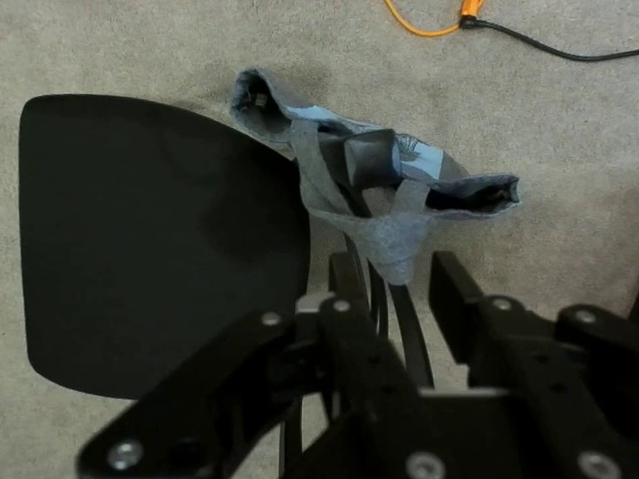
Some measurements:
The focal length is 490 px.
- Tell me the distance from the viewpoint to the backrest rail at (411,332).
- The backrest rail at (411,332) lies at roughly 28.2 centimeters from the camera.
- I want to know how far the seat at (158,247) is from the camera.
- The seat at (158,247) sits 68.8 centimeters from the camera.
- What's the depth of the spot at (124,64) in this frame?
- From the viewpoint of this photo, the spot at (124,64) is 110.6 centimeters away.
